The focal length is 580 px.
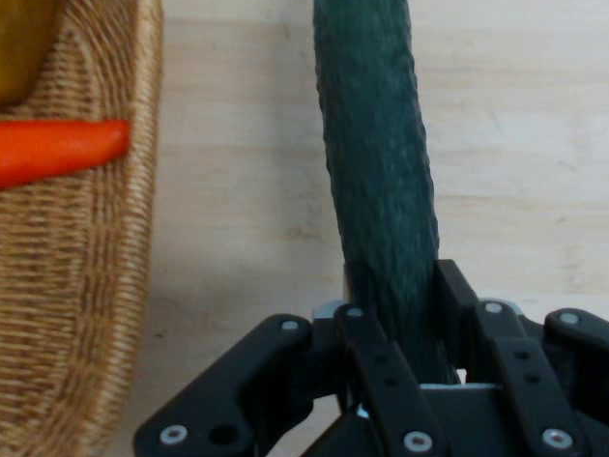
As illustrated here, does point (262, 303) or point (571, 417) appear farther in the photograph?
point (262, 303)

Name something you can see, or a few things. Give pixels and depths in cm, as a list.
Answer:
- cucumber (375, 169): 19.2 cm

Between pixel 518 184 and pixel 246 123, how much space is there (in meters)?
0.144

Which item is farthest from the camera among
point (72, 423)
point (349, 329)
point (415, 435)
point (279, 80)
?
point (279, 80)

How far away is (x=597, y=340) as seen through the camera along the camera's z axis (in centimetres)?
13.7

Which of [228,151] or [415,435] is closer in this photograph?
[415,435]

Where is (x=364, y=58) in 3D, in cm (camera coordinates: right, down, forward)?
(2.0, -5.8, 19.8)

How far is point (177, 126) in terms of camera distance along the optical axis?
1.005ft

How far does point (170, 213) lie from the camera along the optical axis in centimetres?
29.4

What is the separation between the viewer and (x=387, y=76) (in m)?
0.197

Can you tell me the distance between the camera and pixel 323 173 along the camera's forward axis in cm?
30.1

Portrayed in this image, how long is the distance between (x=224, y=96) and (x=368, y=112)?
13.6cm

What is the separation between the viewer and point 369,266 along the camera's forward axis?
0.621 feet

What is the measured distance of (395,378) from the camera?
4.47 inches

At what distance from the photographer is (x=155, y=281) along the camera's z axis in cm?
28.5

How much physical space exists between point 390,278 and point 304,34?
0.184 metres

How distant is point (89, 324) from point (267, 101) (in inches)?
5.59

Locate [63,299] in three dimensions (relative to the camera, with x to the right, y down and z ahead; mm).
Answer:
(-112, 33, 276)
